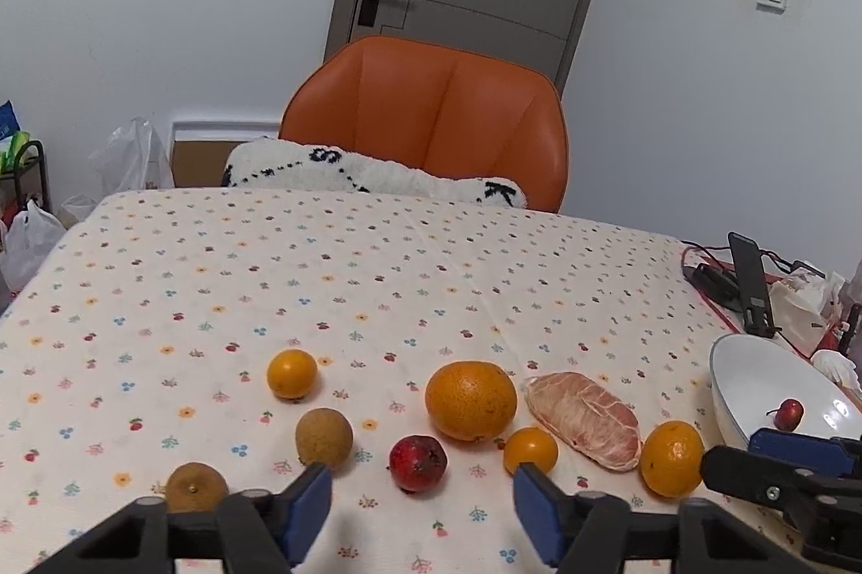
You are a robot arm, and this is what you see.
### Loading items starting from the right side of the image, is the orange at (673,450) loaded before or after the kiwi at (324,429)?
before

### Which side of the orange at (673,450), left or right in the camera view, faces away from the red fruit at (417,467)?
right

